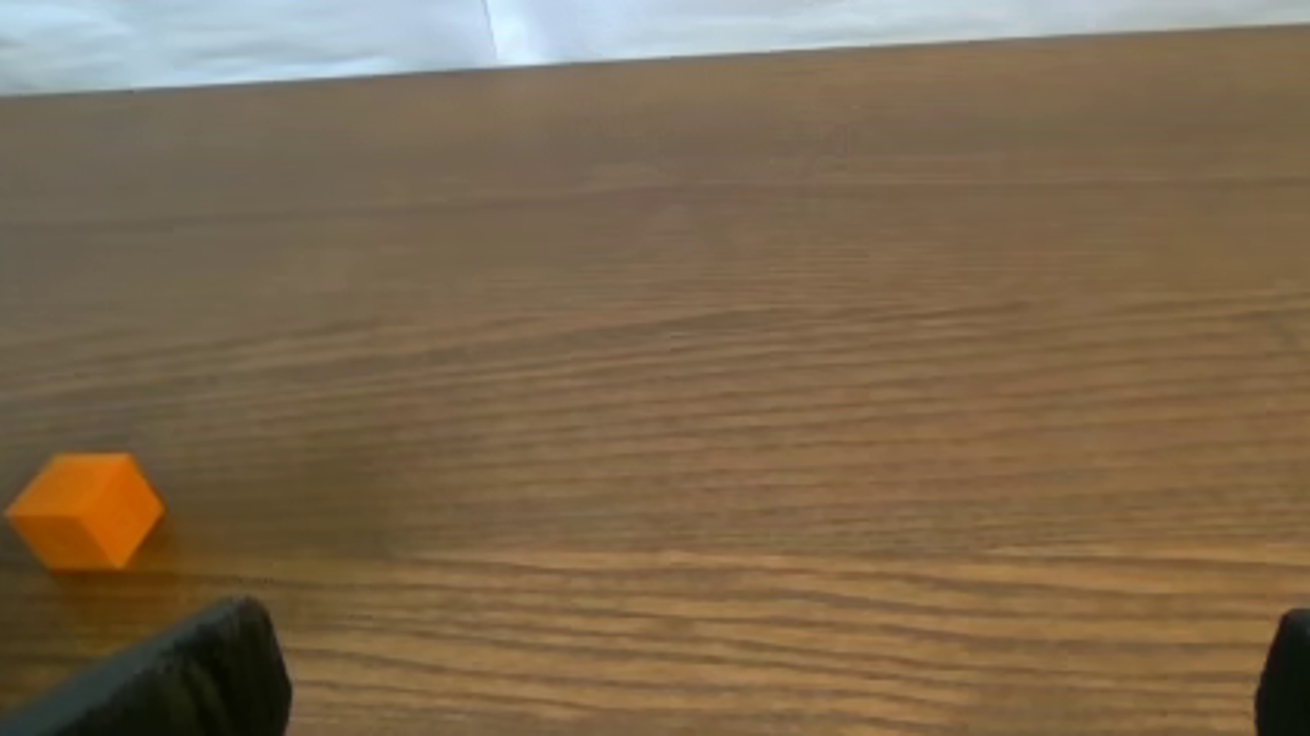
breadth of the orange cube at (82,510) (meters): 0.041
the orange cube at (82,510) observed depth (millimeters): 308
